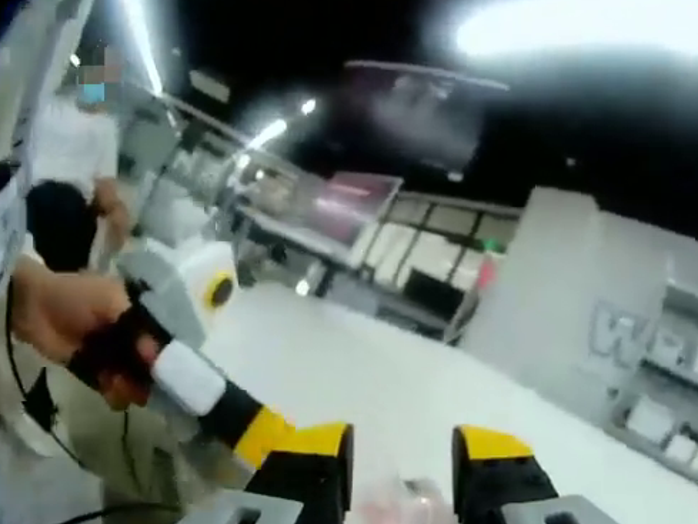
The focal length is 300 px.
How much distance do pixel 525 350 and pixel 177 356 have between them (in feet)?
10.35

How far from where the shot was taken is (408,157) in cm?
76.8

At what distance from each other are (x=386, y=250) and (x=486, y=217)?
1841 mm

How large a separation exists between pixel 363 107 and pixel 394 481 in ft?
3.14

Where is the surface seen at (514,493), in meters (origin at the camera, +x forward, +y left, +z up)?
(0.051, -0.040, -0.058)

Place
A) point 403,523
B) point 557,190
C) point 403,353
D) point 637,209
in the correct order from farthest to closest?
point 557,190 → point 637,209 → point 403,353 → point 403,523

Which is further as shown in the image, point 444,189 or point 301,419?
point 444,189

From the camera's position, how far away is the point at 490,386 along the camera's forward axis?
71.4cm

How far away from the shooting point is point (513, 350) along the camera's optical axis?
2.66m

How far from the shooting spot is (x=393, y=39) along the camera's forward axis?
2265 mm

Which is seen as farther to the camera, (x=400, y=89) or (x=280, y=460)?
(x=400, y=89)

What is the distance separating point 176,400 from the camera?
0.11 m

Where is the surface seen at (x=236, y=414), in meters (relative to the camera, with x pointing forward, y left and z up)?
(0.111, 0.050, -0.063)

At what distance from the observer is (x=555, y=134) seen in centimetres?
230.8

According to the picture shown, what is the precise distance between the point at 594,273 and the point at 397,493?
3105 millimetres

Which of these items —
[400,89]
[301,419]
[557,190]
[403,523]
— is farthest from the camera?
[557,190]

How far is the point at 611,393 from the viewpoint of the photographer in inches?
65.04

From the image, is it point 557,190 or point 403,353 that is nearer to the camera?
point 403,353

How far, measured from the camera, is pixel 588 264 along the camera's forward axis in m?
2.30

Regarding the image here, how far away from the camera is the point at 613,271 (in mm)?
2067

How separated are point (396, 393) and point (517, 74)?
2786mm

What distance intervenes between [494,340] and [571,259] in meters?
1.22

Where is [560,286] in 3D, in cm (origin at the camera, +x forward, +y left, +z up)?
(248.8, -210.3, -21.4)
